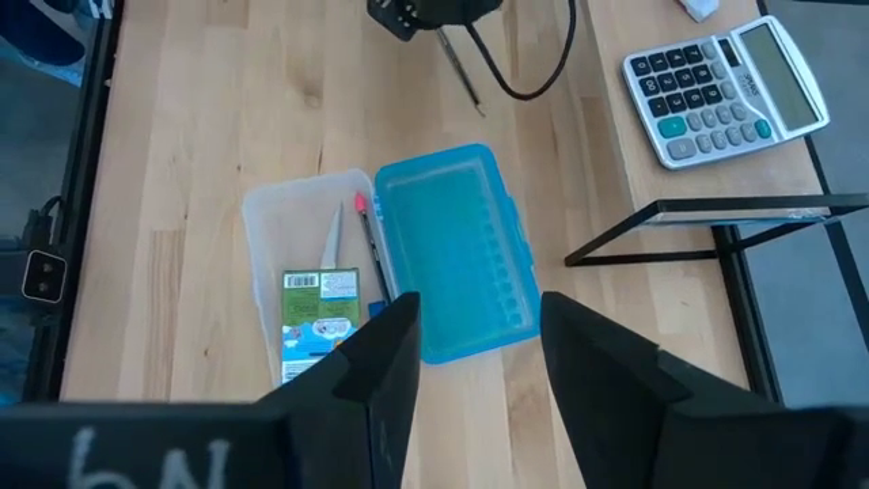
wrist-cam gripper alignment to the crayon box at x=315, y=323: 12.0 centimetres left; 15.6 centimetres down.
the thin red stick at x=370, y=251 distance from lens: 47.5 centimetres.
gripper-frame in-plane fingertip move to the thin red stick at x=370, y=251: 7.9 centimetres left; 11.8 centimetres down.
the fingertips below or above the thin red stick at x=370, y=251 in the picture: Below.
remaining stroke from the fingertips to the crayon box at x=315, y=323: 26.1 centimetres.
